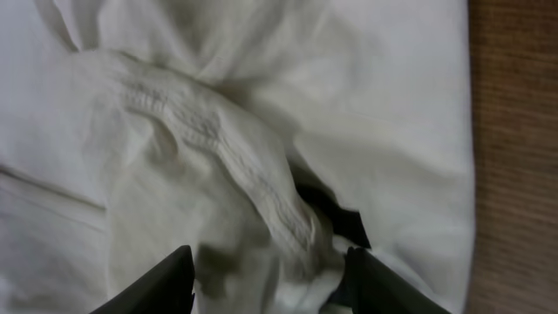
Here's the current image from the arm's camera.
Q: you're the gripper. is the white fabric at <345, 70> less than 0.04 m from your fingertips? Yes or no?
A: no
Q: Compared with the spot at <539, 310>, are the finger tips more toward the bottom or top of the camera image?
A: top
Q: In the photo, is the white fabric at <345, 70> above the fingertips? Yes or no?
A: yes
